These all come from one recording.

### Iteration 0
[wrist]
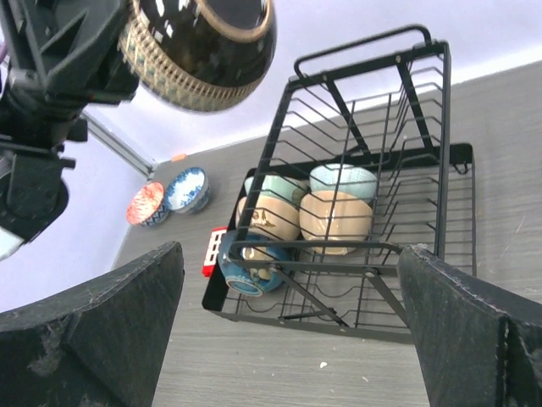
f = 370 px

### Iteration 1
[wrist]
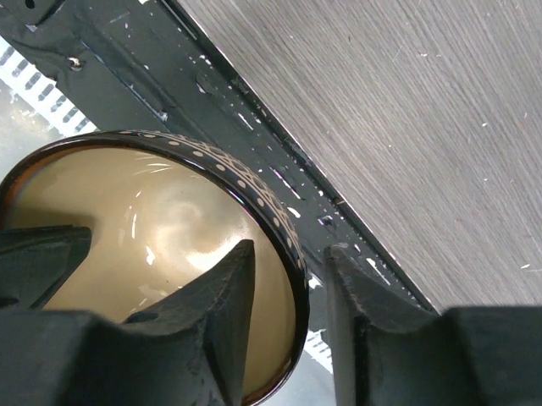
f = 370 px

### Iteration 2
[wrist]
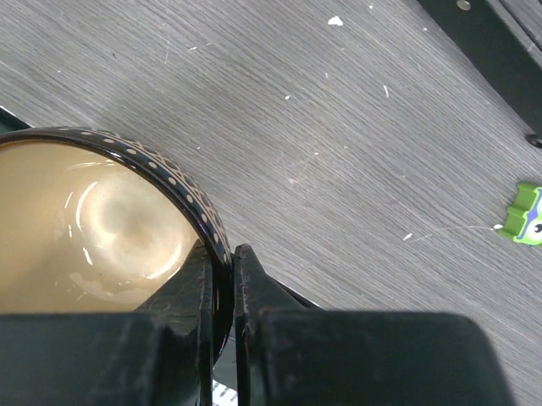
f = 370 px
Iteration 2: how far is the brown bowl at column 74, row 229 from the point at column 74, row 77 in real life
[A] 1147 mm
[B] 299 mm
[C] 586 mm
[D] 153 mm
D
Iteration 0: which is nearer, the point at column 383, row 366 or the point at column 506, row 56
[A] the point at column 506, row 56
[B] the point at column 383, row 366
B
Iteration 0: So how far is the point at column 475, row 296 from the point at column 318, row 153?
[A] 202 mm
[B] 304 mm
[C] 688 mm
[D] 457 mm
C
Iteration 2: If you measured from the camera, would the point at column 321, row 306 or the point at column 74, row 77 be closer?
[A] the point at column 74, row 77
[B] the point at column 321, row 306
A
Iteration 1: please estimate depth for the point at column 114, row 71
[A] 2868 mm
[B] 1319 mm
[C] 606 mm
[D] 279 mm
D
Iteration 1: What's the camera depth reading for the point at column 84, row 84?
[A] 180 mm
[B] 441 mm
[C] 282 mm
C
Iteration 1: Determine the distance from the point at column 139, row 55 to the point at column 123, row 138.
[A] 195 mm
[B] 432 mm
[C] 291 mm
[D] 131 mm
A
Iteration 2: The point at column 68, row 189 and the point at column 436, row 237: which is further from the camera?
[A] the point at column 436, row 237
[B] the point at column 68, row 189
A
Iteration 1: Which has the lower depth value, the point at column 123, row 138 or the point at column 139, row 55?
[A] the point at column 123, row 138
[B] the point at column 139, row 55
A
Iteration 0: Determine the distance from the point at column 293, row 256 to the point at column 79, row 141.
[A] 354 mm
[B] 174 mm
A
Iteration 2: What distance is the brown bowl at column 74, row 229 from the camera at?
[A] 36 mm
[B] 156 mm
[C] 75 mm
B
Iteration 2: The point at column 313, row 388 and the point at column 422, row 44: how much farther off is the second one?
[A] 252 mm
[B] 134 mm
A
